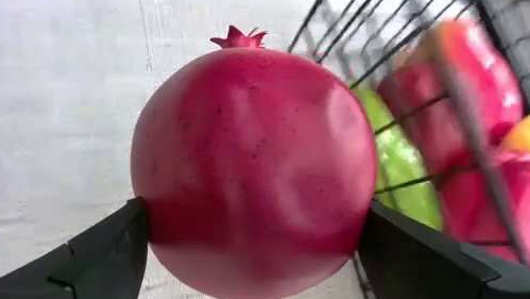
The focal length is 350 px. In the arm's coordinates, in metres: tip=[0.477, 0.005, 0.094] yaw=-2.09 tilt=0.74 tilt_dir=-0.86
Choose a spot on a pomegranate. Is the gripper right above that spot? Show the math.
Pomegranate: pixel (252, 178)
Where the gripper would land: (262, 220)
Offset right in the image ≈ -0.014 m
Offset up in the image ≈ 0.005 m
Image right, in the arm's axes = (cos(yaw), sin(yaw)) = (cos(-2.09), sin(-2.09)) = (-0.496, -0.868)
Image up, in the arm's axes = (-sin(yaw), cos(yaw)) = (0.868, -0.496)
Move = offset right × image right + offset up × image up = -0.014 × (-0.496, -0.868) + 0.005 × (0.868, -0.496) = (0.011, 0.010) m
Target = tip + move = (0.477, 0.005) + (0.011, 0.010) = (0.488, 0.015) m
Distance to move = √(0.011² + 0.010²) = 0.015 m
Lined up (within 0.02 m)? 0.015 < 0.02, so yes
